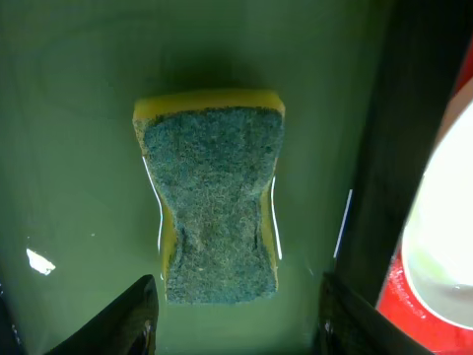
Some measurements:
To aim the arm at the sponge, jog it 1.0 cm to the left and 3.7 cm up.
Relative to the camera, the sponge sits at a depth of 11.2 cm.
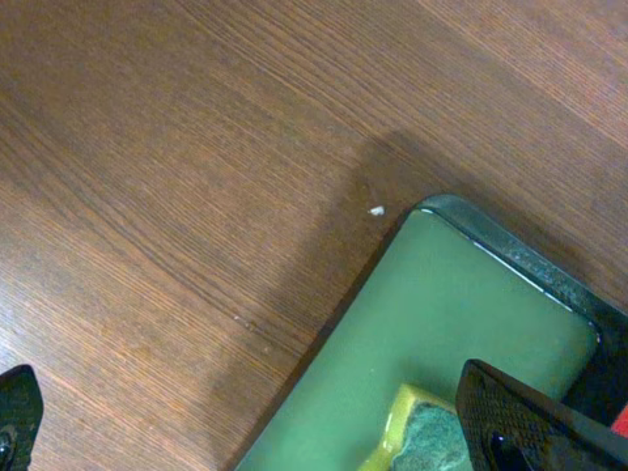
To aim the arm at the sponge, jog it 11.4 cm to the right and 17.7 cm down.
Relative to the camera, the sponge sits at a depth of 28.2 cm.
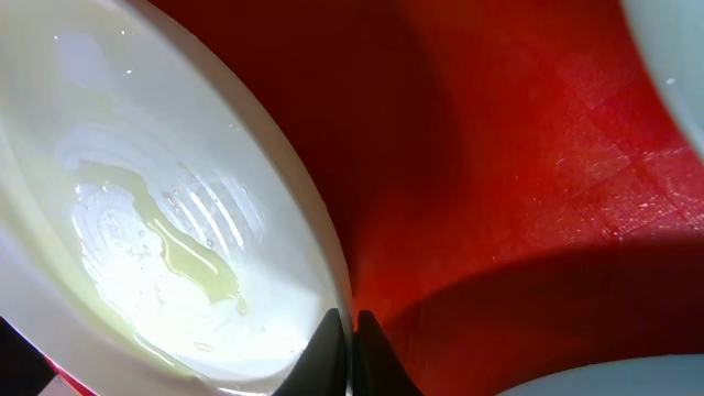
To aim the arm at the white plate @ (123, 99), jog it 6.5 cm to the left and 5.4 cm up.
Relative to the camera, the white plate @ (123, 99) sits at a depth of 10.1 cm.
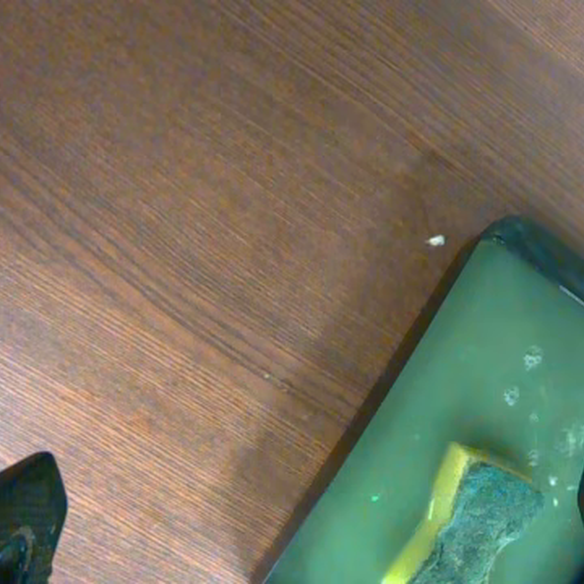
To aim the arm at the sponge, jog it 8.8 cm to the right and 15.9 cm down.
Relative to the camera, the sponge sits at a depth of 28.9 cm.
